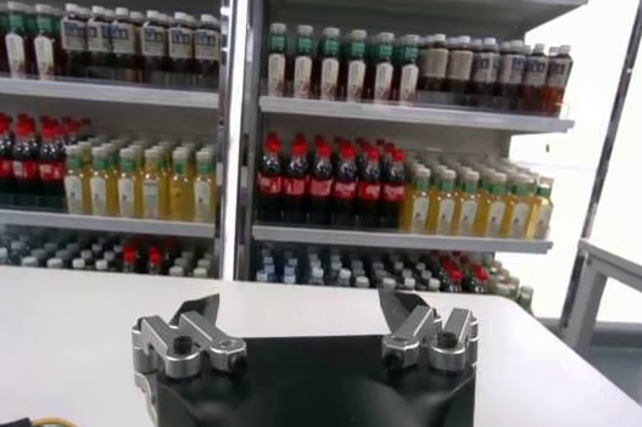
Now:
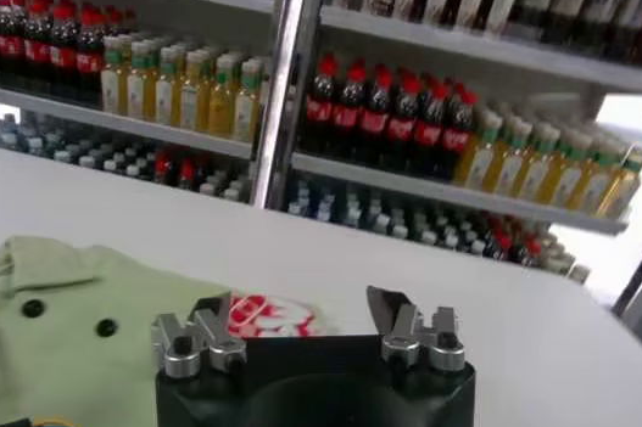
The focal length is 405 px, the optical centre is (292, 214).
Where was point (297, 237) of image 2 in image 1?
[269, 300]
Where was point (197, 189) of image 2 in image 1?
[167, 272]
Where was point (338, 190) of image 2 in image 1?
[299, 253]
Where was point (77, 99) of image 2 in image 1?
[41, 205]
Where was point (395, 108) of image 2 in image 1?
[337, 173]
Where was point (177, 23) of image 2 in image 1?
[130, 124]
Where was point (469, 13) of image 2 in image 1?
[384, 88]
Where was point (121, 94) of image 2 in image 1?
[84, 195]
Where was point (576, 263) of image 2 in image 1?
[521, 284]
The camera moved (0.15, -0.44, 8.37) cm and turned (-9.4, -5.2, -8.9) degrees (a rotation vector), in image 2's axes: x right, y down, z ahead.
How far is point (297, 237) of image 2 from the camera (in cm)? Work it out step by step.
Same point in image 1: (269, 300)
Lens distortion: small
Corrected for the turn = (269, 300) rotated by (9.4, 5.2, 8.9) degrees = (298, 231)
Disparity in y = 231 - 237 = -6 px, too small to triangulate
Depth ≈ 49.8 cm
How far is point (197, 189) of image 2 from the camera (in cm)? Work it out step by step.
Same point in image 1: (167, 272)
Lens distortion: small
Corrected for the turn = (167, 272) rotated by (9.4, 5.2, 8.9) degrees = (205, 188)
Disparity in x = 205 - 197 = 8 px, too small to triangulate
Depth ≈ 116.4 cm
